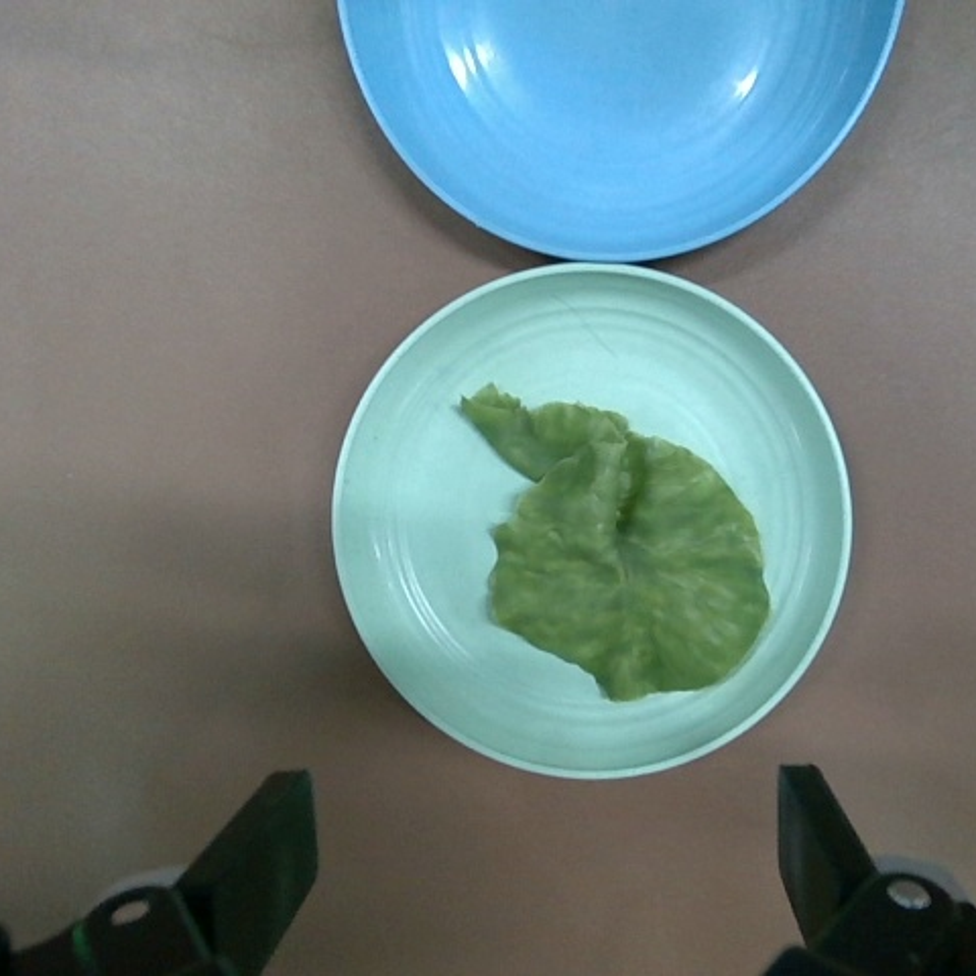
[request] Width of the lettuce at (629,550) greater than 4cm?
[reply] yes
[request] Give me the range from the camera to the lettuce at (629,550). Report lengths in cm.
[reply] 31.0cm
